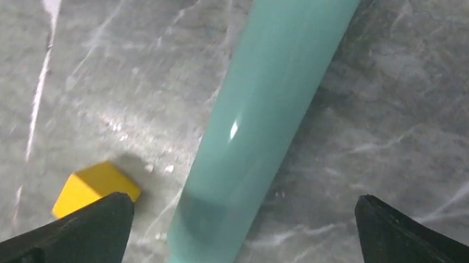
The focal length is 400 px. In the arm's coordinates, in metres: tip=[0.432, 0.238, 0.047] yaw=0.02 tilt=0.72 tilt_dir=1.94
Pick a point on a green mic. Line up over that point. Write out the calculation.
Green mic: pixel (277, 86)
Spot straight below the gripper: (245, 195)
Gap right in the image: about 0.013 m
Gap up in the image: about 0.041 m
Image right, in the arm's axes = (cos(yaw), sin(yaw)) = (cos(0.02), sin(0.02)) = (1.000, 0.020)
Image up, in the arm's axes = (-sin(yaw), cos(yaw)) = (-0.020, 1.000)
Move = gap right * image right + gap up * image up = 0.013 * (1.000, 0.020) + 0.041 * (-0.020, 1.000) = (0.012, 0.041) m
Goal = tip + move = (0.432, 0.238) + (0.012, 0.041) = (0.444, 0.279) m
Distance to move = sqrt(0.012^2 + 0.041^2) = 0.043 m
Lined up already (within 0.02 m)? 0.043 >= 0.02, so no
